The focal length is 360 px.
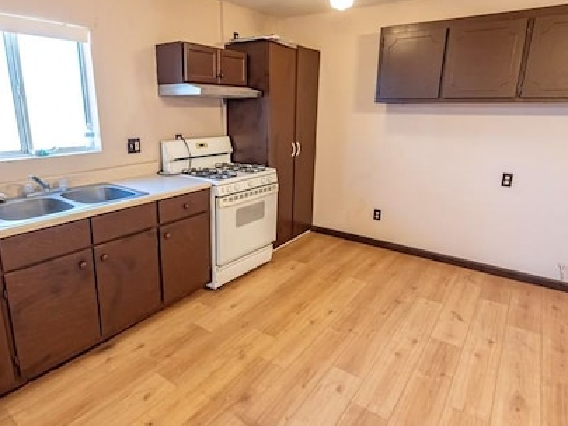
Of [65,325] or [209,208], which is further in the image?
[209,208]

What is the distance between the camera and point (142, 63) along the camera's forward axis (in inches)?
103

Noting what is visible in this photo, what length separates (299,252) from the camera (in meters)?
3.67

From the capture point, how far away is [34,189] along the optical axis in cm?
214

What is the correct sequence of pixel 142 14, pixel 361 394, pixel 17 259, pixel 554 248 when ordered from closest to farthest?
pixel 17 259
pixel 361 394
pixel 142 14
pixel 554 248

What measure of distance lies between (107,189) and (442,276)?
111 inches

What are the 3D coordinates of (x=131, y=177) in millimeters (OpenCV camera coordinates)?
(-1209, -286, 2727)

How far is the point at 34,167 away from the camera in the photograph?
2.14 m

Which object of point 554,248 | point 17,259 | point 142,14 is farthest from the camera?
point 554,248

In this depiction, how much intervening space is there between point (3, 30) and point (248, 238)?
2145 mm

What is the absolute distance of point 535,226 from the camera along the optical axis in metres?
3.08

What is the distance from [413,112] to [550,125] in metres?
1.02

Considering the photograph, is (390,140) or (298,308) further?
(390,140)

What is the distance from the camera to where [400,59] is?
307 centimetres

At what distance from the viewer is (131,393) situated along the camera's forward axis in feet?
6.08

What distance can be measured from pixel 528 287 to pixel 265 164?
2430 mm

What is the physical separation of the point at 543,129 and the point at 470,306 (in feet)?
4.83

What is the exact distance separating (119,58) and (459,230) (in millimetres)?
3205

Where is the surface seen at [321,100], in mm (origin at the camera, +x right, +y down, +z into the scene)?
(390, -1221, 3819)

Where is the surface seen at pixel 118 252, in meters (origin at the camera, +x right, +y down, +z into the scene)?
(-0.99, 0.23, 2.09)

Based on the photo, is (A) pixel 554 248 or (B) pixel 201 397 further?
(A) pixel 554 248

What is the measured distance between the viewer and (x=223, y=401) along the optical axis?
1.84 meters

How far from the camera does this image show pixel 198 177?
2.81 m
